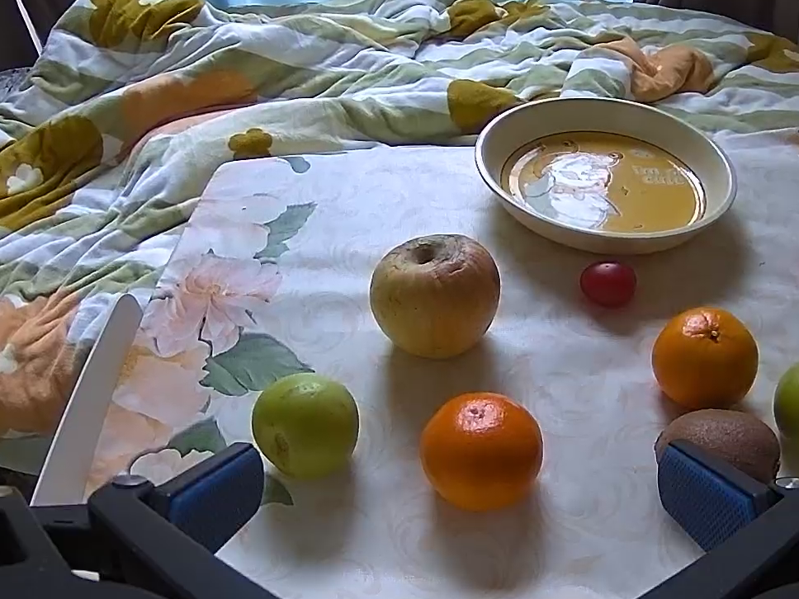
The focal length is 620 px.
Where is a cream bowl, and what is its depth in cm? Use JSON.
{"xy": [536, 120], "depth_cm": 49.4}
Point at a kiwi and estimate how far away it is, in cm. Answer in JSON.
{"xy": [742, 440], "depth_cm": 25.7}
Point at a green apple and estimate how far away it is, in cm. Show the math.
Pixel: (306, 417)
Opposite edges: (305, 372), (305, 478)
Span in pixels = 478 - 372 = 106 px
True span ≈ 5.0 cm
Distance from the camera = focal length * true span / span in pixels = 620 * 5.0 / 106 = 29.2 cm
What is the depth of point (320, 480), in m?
0.295
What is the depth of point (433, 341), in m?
0.321
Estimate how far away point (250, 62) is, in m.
0.919
